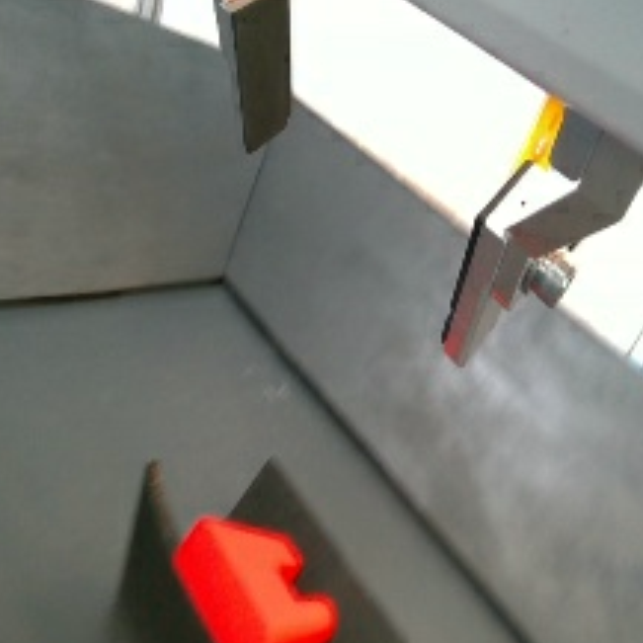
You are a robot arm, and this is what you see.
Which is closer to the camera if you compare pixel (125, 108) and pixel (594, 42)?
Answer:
That's pixel (594, 42).
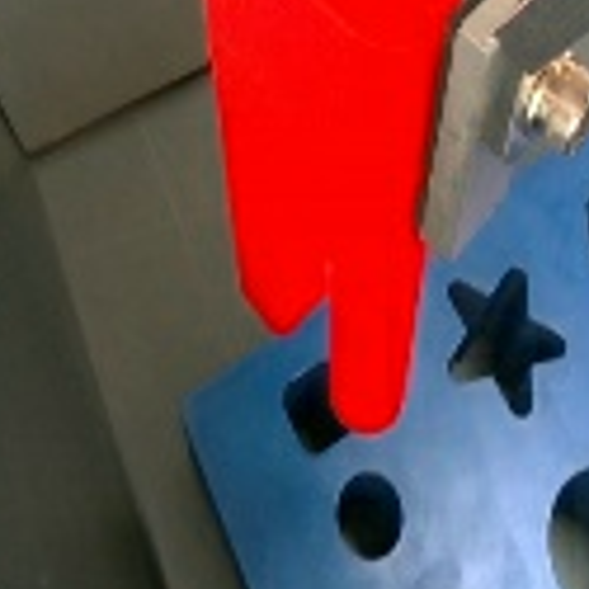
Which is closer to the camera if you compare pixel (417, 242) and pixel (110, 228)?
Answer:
That's pixel (417, 242).
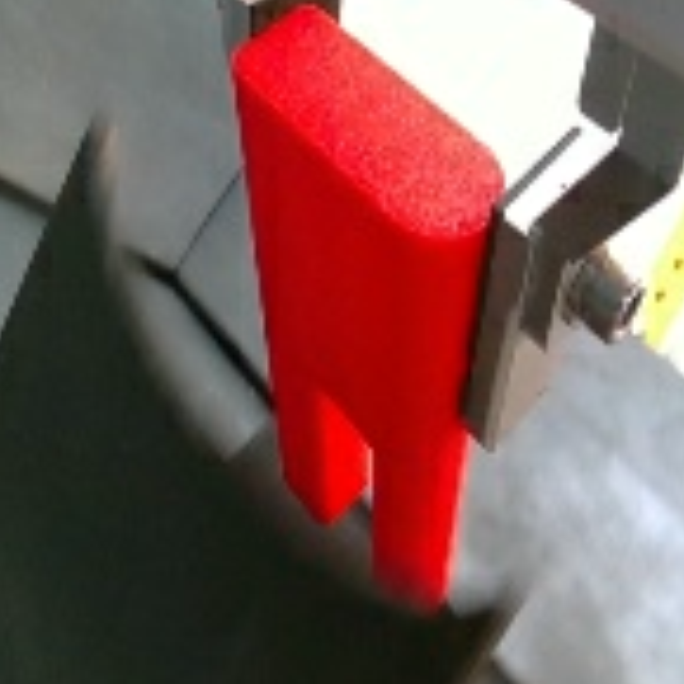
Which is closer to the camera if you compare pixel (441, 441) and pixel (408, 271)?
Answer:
That's pixel (408, 271).
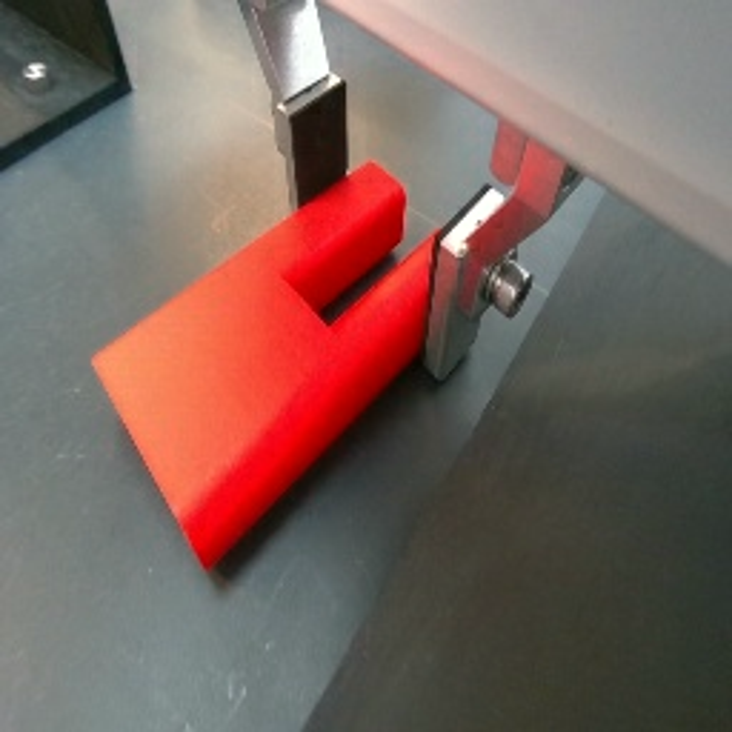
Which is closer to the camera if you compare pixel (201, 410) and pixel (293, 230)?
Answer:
That's pixel (201, 410).
